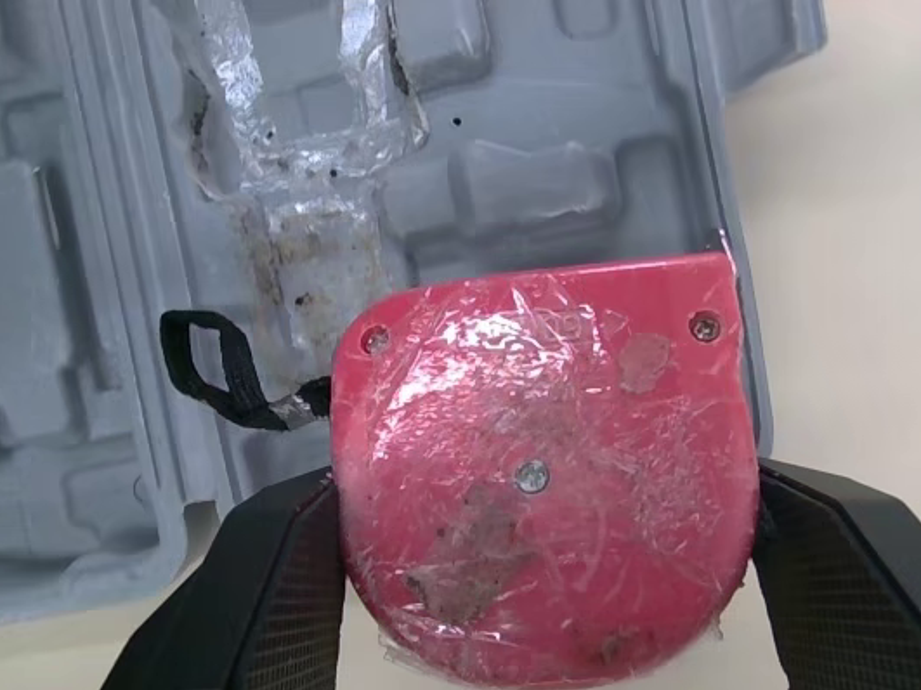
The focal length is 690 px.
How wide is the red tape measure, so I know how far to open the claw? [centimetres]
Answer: about 5.5cm
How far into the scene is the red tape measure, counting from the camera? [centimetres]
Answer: about 8.9cm
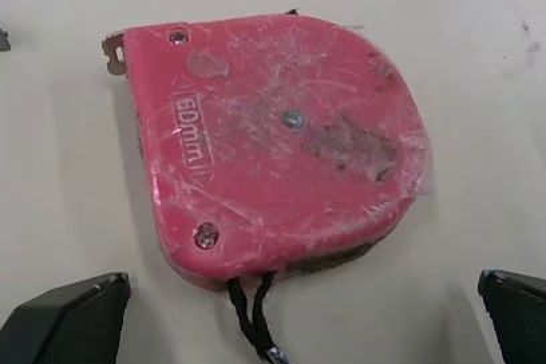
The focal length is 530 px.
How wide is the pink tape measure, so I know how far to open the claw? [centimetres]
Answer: about 5.6cm
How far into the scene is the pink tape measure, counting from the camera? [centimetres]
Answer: about 10.0cm
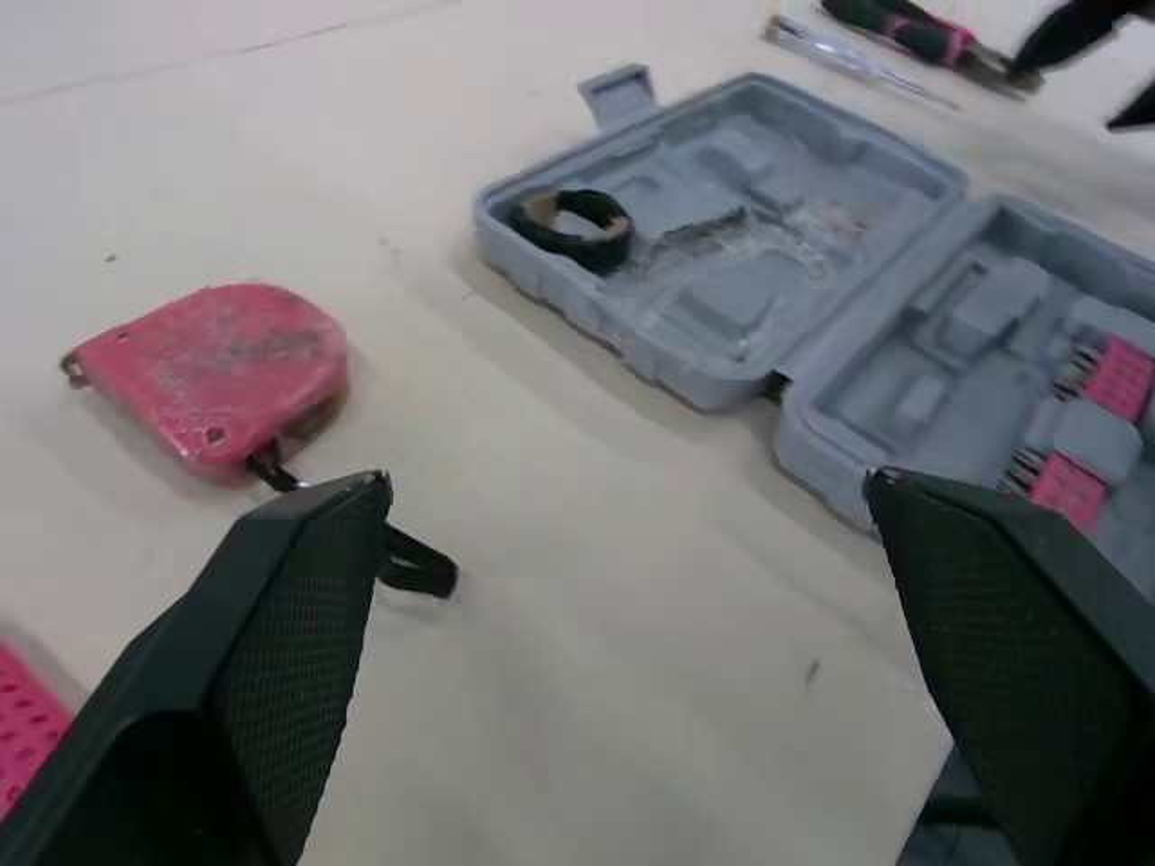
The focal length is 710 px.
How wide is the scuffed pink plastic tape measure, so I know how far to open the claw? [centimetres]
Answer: about 5.6cm
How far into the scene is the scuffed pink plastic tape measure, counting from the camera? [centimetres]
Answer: about 18.3cm
